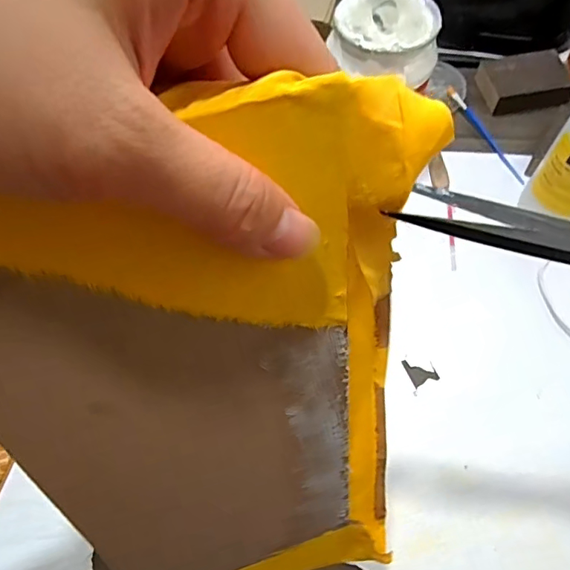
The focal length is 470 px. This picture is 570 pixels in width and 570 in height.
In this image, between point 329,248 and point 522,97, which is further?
point 522,97

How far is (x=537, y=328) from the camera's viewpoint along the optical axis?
0.486 metres

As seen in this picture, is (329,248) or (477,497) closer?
(329,248)

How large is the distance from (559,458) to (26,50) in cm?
48.5

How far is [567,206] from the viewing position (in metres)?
0.520

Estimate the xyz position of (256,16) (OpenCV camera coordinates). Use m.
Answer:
(-0.007, -0.059, 0.122)

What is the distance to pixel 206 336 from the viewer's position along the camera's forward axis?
0.519 feet

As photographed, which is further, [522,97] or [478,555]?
[522,97]

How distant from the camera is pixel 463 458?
1.357 feet

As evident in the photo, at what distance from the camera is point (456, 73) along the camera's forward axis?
69.1 cm

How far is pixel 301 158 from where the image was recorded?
136 mm

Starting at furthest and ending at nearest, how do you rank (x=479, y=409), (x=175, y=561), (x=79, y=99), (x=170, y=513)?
(x=479, y=409) → (x=175, y=561) → (x=170, y=513) → (x=79, y=99)

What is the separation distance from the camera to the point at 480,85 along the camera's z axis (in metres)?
0.673

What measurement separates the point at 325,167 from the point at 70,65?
0.070 metres

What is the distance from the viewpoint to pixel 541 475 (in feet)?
1.336

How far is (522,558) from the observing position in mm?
368

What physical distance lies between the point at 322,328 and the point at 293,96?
0.075m

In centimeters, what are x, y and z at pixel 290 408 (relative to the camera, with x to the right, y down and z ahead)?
(0.3, 5.3, 19.0)

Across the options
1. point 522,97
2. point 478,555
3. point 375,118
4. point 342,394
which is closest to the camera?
point 375,118

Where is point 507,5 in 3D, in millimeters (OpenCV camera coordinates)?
(303, -368, 753)

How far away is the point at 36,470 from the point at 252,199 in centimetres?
13.6
